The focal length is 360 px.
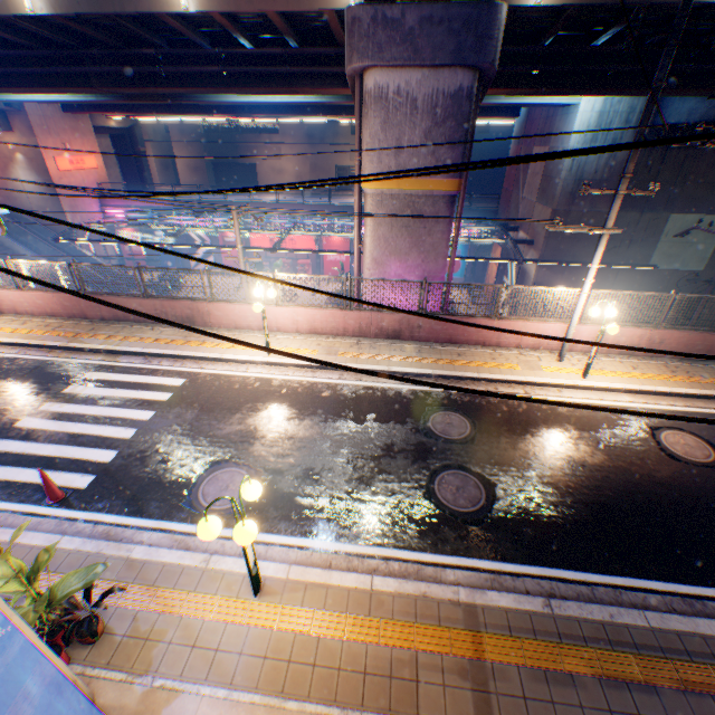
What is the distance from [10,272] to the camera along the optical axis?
2580 millimetres

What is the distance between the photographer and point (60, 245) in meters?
32.5

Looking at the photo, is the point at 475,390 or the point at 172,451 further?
the point at 172,451

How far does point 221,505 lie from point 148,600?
192 centimetres

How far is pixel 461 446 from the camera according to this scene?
869cm

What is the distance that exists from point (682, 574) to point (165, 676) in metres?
8.25

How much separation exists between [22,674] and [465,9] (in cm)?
1430

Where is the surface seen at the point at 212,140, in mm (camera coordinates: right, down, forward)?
(-20045, -30106, 49531)

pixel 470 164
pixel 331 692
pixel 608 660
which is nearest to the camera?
pixel 470 164

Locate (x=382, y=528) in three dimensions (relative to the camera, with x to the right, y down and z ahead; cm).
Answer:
(48, 326, 680)

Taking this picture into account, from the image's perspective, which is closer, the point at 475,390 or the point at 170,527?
the point at 475,390

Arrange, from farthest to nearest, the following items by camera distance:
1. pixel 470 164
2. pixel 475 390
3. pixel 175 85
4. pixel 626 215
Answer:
pixel 626 215 → pixel 175 85 → pixel 470 164 → pixel 475 390

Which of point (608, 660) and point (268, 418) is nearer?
point (608, 660)

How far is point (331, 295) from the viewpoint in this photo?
3.33 metres

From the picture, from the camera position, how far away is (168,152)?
5416 cm

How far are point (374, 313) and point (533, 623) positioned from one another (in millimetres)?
9184

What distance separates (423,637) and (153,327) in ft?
42.7

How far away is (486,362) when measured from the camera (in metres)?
11.6

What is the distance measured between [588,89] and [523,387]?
11.5 metres

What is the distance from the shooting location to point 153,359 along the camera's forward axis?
1189cm

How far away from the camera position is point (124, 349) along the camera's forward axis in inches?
474

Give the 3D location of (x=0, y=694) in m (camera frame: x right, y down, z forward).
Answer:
(-2.38, 2.25, 2.39)

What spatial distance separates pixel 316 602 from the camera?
18.0ft
